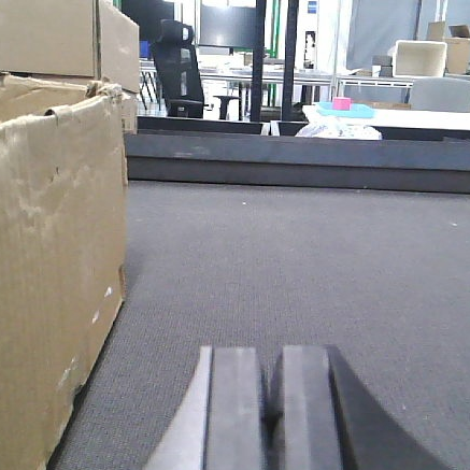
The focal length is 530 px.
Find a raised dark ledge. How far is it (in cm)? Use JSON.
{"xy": [354, 161], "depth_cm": 89.6}
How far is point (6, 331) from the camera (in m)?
0.226
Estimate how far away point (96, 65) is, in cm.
87.1
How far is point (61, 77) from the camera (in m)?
0.850
